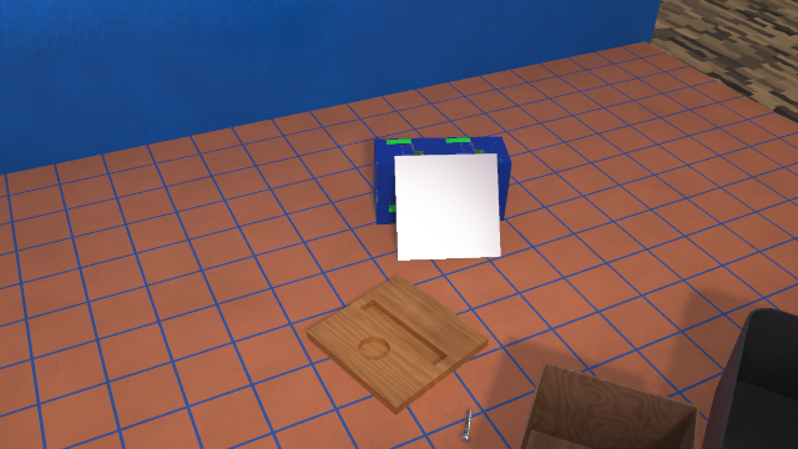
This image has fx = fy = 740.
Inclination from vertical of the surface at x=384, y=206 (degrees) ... 0
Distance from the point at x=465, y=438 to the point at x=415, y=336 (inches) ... 4.4
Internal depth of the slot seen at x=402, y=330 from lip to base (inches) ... 0.3
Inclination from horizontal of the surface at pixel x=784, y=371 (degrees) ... 90
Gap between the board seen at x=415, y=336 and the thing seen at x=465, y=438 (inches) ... 1.4
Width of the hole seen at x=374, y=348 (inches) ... 1.0
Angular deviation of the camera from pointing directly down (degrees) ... 53
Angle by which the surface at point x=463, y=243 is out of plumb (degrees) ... 39
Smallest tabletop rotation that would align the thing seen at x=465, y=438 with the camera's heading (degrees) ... 9
